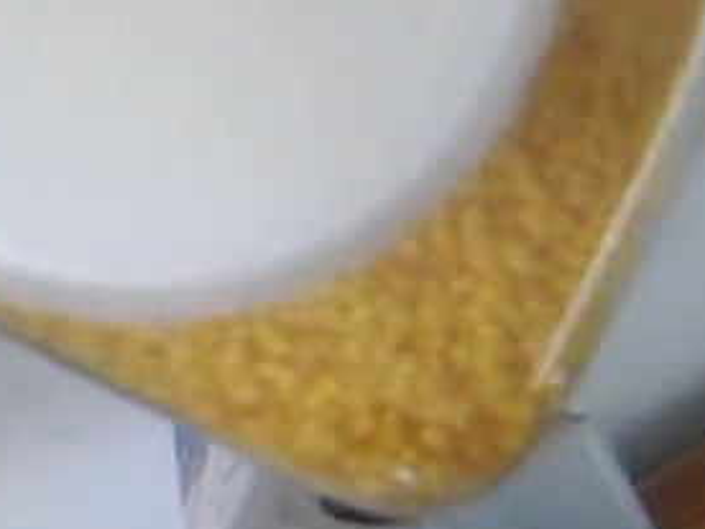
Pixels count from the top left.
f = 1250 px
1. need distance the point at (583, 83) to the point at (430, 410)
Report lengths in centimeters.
2.4 cm
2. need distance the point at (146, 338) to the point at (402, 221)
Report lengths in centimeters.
2.5 cm
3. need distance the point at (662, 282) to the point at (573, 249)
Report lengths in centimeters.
14.8 cm
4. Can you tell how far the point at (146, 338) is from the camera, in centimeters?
7.6 cm
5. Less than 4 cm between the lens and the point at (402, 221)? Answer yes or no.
no
